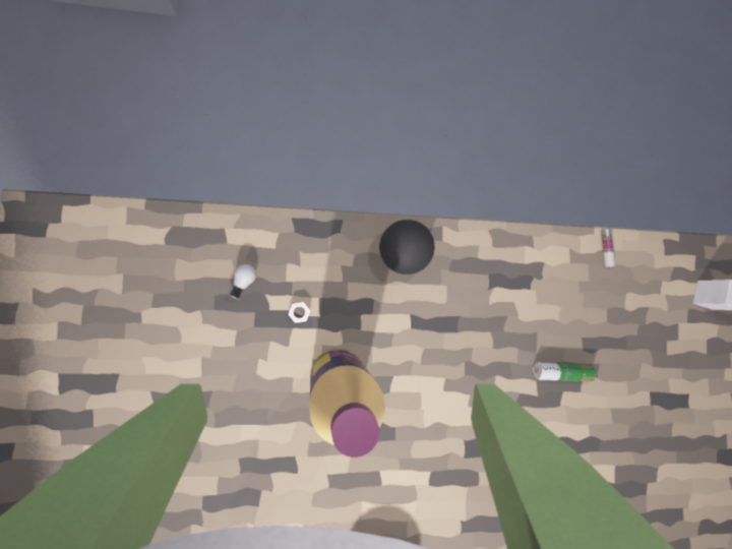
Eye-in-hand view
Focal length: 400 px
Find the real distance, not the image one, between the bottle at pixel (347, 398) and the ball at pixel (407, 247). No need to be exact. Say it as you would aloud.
one hundred sixty-five millimetres

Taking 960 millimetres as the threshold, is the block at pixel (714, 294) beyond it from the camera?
no

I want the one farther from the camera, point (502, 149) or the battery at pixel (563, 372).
point (502, 149)

